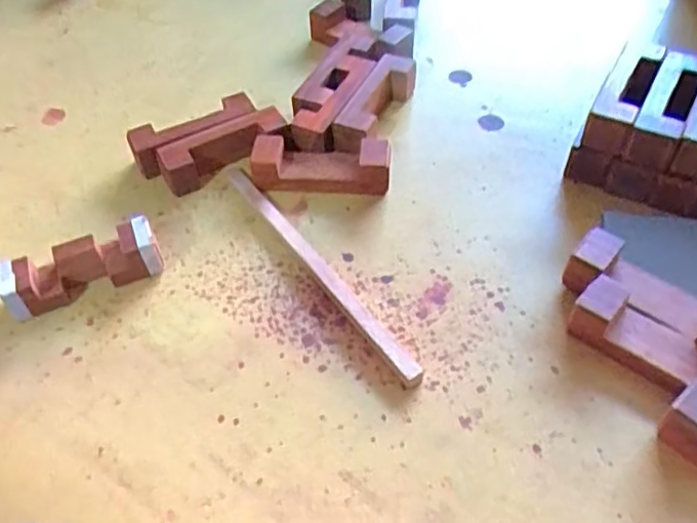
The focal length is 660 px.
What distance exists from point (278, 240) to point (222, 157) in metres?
0.07

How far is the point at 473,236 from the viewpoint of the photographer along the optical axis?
0.35m

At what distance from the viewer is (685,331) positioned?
0.29 metres

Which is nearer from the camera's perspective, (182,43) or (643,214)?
(643,214)

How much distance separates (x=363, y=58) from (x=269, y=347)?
0.676 ft

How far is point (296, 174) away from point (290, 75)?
0.409ft

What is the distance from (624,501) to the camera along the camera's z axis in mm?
260

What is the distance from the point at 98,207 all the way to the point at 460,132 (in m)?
0.22

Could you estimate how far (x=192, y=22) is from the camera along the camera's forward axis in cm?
48.4

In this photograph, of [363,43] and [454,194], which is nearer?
[454,194]

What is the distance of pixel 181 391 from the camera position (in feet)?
0.98

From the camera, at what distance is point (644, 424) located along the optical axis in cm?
27.9

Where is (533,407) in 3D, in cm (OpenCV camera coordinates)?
(7.9, 6.3, 28.6)

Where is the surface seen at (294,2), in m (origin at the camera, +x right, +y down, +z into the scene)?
(-0.044, -0.209, 0.530)

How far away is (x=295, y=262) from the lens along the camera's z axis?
345 millimetres

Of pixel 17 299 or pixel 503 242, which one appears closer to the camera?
pixel 17 299

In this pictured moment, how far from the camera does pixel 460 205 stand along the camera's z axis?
1.206ft

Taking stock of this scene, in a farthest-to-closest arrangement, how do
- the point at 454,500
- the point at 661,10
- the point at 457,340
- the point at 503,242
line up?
1. the point at 661,10
2. the point at 503,242
3. the point at 457,340
4. the point at 454,500

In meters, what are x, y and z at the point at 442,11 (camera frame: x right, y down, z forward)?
(0.065, -0.175, 0.463)

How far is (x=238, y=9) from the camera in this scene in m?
0.52

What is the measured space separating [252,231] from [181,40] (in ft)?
0.64

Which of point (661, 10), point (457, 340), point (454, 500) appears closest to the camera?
point (454, 500)

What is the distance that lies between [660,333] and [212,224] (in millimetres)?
229
